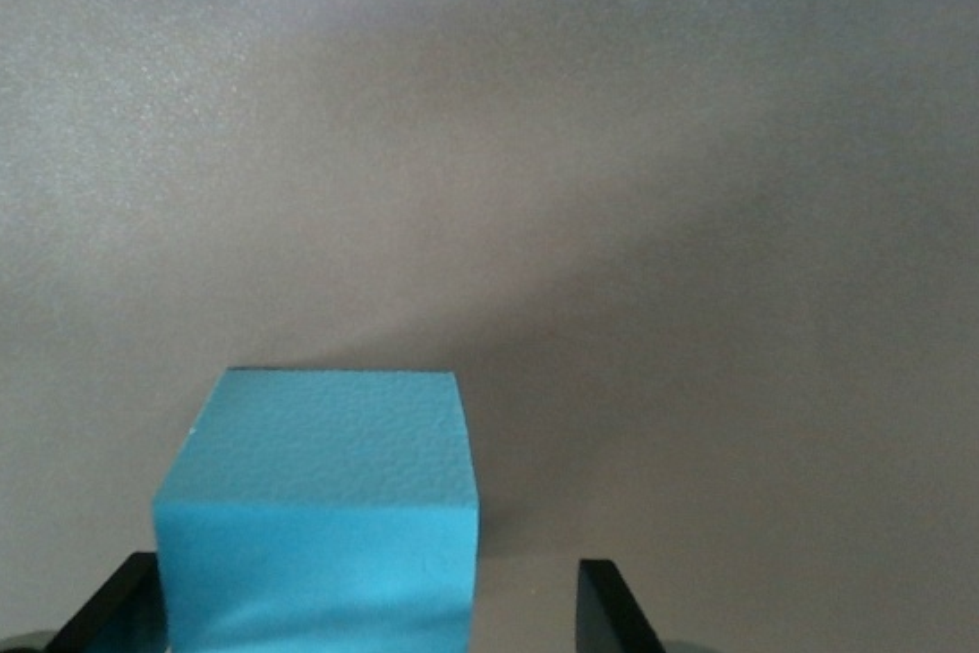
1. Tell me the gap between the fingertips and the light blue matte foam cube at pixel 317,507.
The light blue matte foam cube at pixel 317,507 is 50 mm away.
